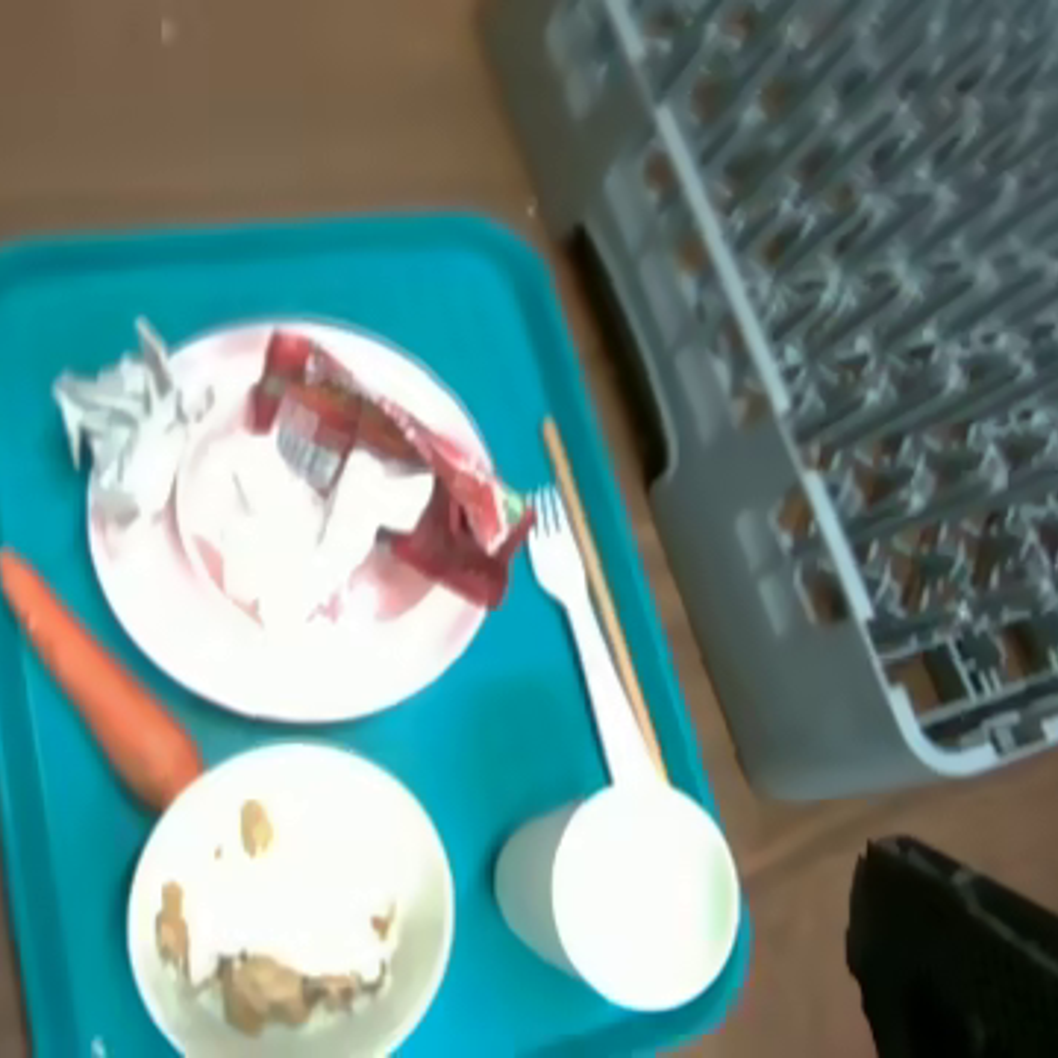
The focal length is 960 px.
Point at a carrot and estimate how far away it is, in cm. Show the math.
Position in the image: (139, 733)
Endpoints: (6, 600), (184, 787)
Size in pixels = sqrt((184 - 6)**2 + (787 - 600)**2) = 258 px
Real size ~ 10.7 cm
Depth = focal length * real size / size in pixels = 960 * 10.7 / 258 = 39.8 cm
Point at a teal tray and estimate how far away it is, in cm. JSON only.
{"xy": [427, 277], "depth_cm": 50.3}
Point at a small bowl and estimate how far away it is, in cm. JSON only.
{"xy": [360, 809], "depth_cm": 38.8}
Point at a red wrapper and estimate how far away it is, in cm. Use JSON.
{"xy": [333, 421], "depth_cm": 39.9}
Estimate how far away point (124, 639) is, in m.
0.408
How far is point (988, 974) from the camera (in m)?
0.074
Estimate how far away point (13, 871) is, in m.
0.359
